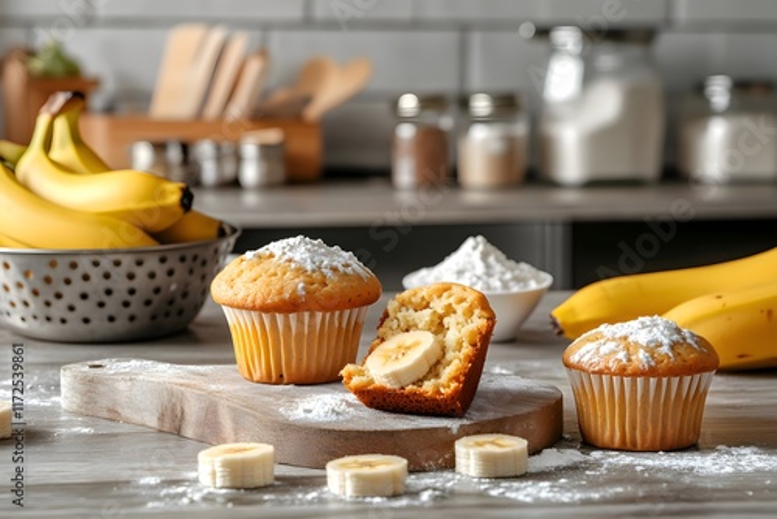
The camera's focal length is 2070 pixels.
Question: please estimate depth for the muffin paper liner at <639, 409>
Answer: Around 101.3 centimeters

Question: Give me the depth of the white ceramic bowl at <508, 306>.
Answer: Around 122.2 centimeters

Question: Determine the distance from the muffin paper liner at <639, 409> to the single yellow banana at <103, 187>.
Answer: Around 36.9 centimeters

